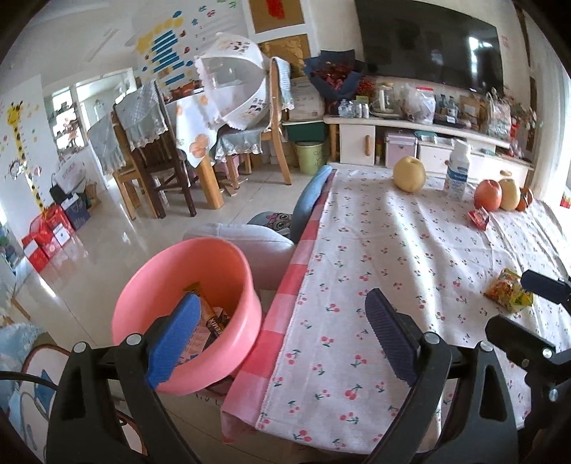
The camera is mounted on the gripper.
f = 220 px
The distance from the camera to pixel <317, 265> is 12.1 inches.
Comparing pixel <214, 387> with pixel <122, 151>, the object at greater depth is pixel <122, 151>.
Between pixel <214, 387> and pixel <127, 144>, the distance is 58.2 inches.
From pixel <158, 199> to pixel <122, 151> it is 18.1 inches.
The actual distance between pixel <343, 321> and pixel <317, 265> is close to 3.8 inches.
Checking pixel <127, 144> against pixel <343, 321>, the one with less depth is pixel <343, 321>.
